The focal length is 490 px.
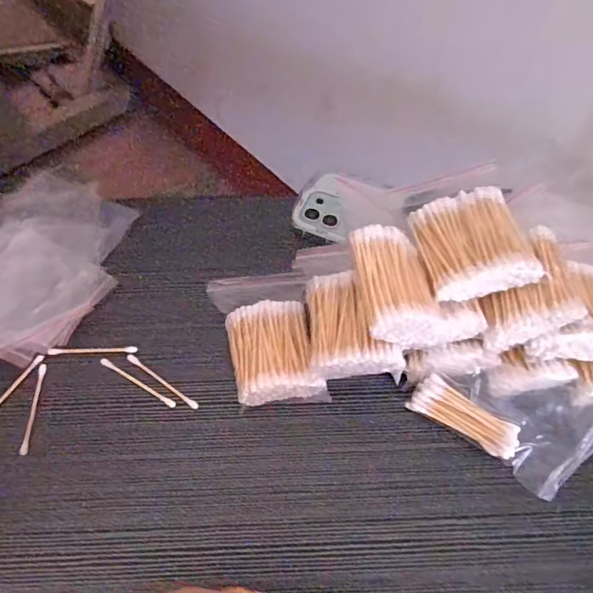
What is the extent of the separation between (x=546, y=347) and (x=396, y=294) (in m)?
0.12

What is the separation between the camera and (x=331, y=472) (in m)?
0.38

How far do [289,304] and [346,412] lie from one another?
0.328 ft

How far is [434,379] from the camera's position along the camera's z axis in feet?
1.15

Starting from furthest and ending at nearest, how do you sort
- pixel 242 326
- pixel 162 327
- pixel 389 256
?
pixel 162 327
pixel 242 326
pixel 389 256

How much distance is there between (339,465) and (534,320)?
0.18 meters

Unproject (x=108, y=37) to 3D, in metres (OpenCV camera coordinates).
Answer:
(-0.434, -0.586, 1.161)

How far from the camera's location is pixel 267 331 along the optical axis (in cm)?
35.9

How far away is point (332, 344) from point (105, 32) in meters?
1.15

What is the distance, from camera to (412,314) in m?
0.29

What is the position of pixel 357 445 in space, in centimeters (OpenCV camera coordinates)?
(4.9, 12.1, 38.3)

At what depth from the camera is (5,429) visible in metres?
0.34

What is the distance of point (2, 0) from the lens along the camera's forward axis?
1.48m

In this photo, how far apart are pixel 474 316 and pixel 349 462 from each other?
0.488 ft

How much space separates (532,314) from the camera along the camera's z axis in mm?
321

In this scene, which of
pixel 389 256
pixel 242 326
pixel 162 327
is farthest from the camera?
pixel 162 327

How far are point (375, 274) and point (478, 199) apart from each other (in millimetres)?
100

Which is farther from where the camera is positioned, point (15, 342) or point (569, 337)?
point (15, 342)

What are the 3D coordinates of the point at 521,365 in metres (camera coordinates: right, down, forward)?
(0.160, 0.052, 0.354)

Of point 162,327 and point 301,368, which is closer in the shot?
point 301,368

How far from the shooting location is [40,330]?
37.8 cm

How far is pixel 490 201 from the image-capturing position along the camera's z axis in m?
0.34

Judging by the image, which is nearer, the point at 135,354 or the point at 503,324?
the point at 503,324
